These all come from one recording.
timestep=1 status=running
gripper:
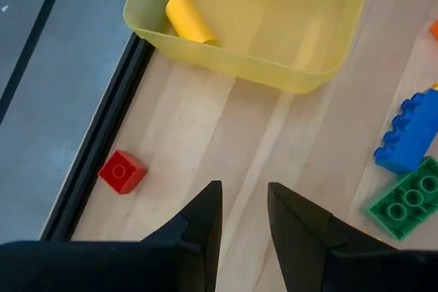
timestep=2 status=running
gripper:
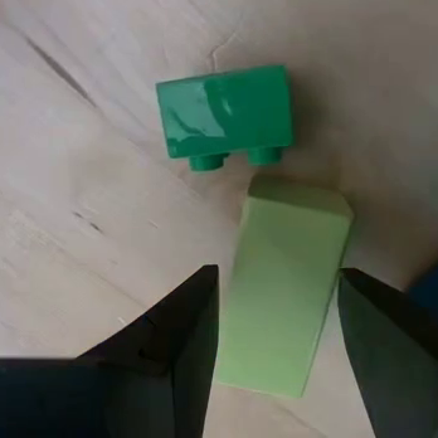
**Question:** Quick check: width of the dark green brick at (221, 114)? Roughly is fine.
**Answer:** 2 cm

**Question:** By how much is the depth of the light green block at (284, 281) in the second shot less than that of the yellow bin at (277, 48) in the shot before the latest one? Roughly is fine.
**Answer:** 15 cm

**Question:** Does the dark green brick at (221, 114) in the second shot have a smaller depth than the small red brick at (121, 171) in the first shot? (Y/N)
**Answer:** Y

